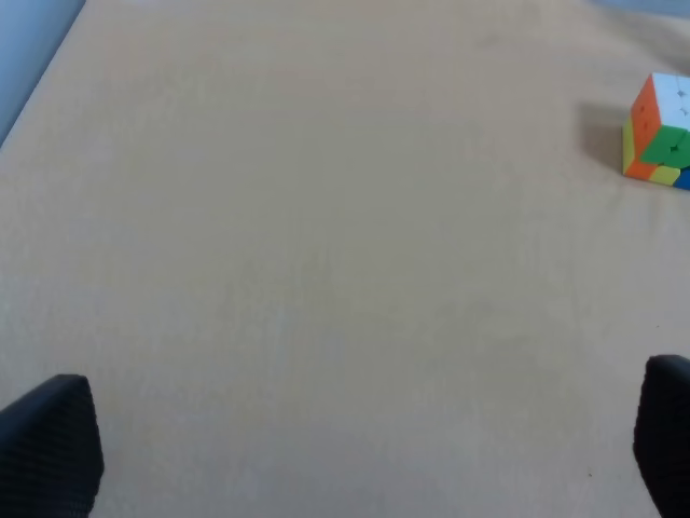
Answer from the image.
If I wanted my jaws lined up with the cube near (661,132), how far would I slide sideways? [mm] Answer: 211 mm right
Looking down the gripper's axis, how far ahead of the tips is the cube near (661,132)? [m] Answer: Approximately 0.342 m
